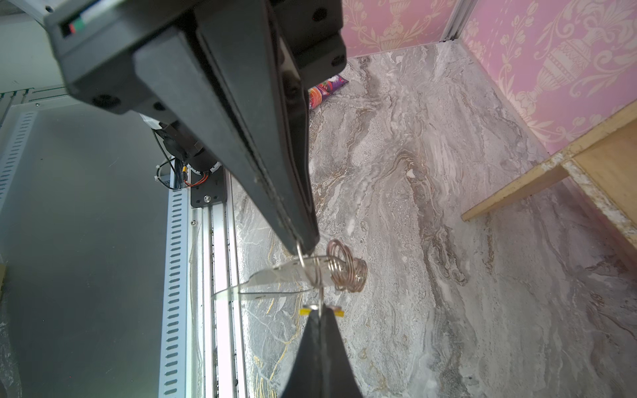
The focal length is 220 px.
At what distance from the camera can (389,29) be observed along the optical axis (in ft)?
2.218

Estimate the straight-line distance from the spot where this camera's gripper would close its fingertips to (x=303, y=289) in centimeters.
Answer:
32.5

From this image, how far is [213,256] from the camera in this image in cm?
43.0

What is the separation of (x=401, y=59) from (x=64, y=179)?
2.880ft

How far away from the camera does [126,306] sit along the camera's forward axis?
15.27 inches

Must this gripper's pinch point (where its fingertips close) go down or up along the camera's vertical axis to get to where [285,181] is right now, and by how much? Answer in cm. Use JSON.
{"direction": "up", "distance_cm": 5.4}

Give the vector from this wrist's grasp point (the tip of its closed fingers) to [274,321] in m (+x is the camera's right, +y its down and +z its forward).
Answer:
(-0.078, 0.153, 0.285)

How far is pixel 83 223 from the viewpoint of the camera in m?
0.449

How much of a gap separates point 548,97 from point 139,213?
929 mm

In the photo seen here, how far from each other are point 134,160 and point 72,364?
1.191 ft

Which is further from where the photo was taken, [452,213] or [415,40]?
[415,40]

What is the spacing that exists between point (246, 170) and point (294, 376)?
5.9 cm

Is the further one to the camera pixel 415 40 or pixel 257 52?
pixel 415 40

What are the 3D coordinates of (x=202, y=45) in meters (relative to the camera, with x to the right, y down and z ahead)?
(-0.036, -0.043, 0.069)

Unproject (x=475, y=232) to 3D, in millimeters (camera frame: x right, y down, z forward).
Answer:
(306, 72, 440)

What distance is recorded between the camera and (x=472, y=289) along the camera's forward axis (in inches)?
15.68

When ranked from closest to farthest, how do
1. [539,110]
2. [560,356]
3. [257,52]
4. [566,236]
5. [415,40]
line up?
[257,52] → [560,356] → [566,236] → [539,110] → [415,40]

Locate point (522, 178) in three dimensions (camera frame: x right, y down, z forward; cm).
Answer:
(28.3, -2.0, 31.4)

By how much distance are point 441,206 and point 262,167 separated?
1.551 ft

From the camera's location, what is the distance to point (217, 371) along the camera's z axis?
35.6 centimetres

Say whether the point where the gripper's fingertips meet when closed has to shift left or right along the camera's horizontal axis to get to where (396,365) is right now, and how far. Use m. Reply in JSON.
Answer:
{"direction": "right", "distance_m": 0.121}

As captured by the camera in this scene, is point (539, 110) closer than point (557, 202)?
No

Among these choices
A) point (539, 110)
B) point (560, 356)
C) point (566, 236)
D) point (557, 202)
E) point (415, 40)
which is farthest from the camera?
point (415, 40)

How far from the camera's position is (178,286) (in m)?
0.401

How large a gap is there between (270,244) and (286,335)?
14.8 centimetres

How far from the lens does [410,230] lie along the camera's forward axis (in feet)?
1.451

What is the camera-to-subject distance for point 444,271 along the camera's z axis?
0.412 metres
